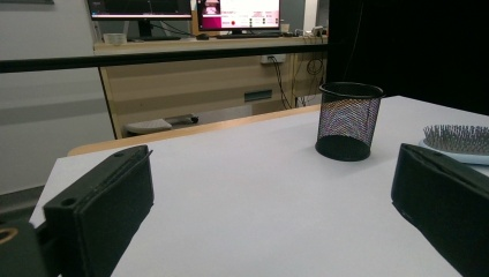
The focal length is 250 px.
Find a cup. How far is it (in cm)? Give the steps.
Pixel: (351, 99)
Endpoints: (319, 119), (374, 124)
Size in pixels = √((374 - 319)² + (124 - 119)²) = 55 px
Actual size ≈ 7.5 cm
Distance from the camera = focal length · actual size / size in pixels = 250 · 7.5 / 55 = 34.1 cm
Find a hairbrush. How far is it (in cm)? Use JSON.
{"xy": [459, 141], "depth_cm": 36.0}
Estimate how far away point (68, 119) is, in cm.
123.7
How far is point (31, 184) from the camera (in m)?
1.274
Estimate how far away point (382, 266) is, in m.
0.202
